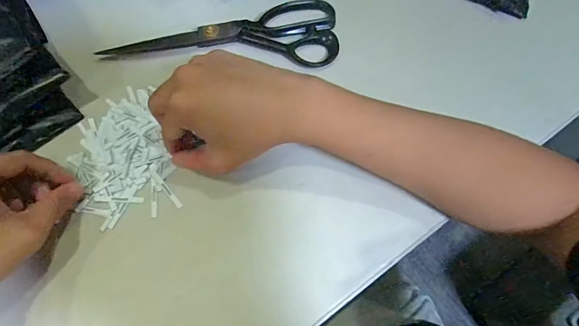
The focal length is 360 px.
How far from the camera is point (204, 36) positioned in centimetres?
37.1

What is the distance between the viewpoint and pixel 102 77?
1.168 feet

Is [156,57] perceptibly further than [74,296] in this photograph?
Yes

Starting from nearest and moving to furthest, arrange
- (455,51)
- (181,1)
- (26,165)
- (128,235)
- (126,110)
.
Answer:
(26,165) → (128,235) → (126,110) → (181,1) → (455,51)

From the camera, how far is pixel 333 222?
0.331m

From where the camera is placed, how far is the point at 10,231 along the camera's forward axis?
0.251 m

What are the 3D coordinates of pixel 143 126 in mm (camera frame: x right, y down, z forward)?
(-143, -36, 344)

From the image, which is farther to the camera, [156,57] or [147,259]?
[156,57]

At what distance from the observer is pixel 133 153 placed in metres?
0.335

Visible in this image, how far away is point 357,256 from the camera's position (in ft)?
1.061

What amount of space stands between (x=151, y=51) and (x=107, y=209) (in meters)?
0.168

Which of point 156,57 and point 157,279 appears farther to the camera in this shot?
point 156,57

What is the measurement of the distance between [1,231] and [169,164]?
5.40 inches

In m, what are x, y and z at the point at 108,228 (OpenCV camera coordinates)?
(-0.161, 0.058, 0.313)

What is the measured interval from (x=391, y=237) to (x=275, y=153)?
0.128 metres

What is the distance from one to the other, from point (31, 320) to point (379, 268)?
0.293 m

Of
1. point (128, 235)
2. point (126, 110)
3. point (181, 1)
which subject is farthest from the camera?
point (181, 1)

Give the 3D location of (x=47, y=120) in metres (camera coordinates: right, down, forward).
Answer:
(-0.230, -0.041, 0.329)

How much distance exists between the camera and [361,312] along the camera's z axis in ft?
1.566

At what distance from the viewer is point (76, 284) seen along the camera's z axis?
0.298 meters

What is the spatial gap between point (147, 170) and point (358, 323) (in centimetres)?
32.8

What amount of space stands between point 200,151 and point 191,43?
139 millimetres

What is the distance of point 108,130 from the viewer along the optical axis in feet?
1.123
